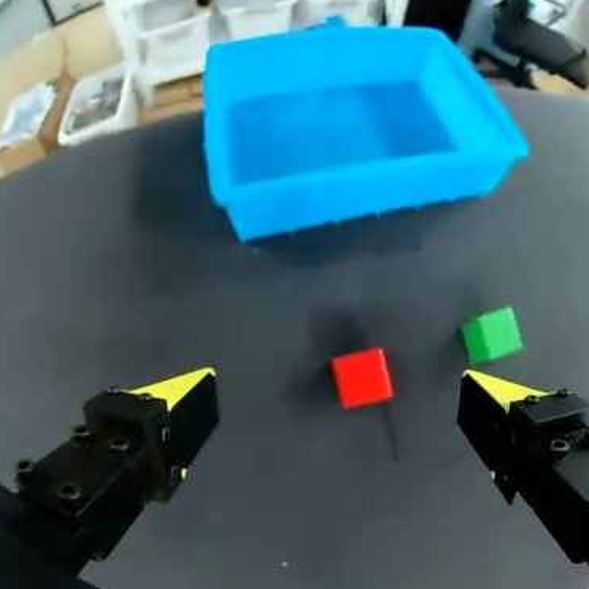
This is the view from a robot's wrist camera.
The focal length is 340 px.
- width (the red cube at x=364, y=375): 3.3 centimeters
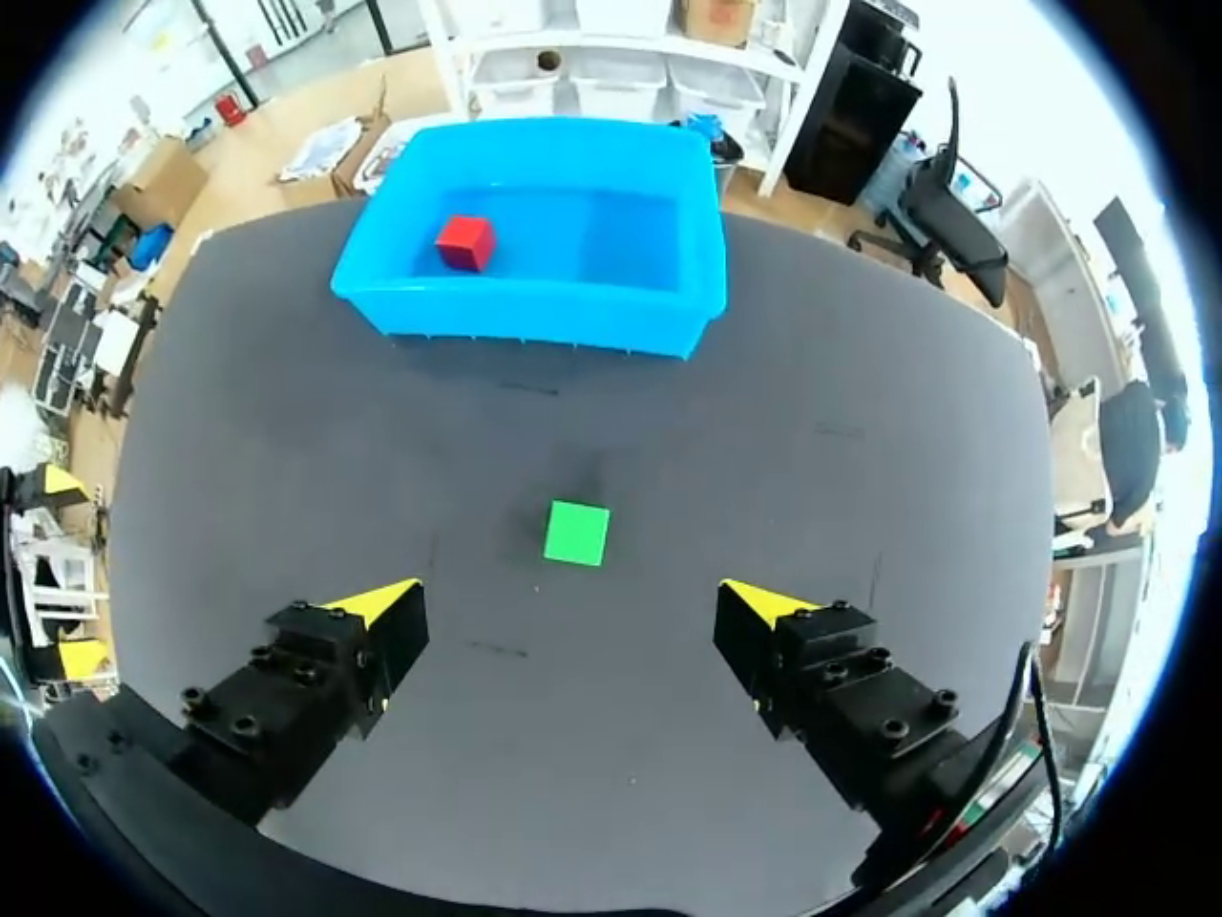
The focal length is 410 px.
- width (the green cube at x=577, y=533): 3.0 centimeters
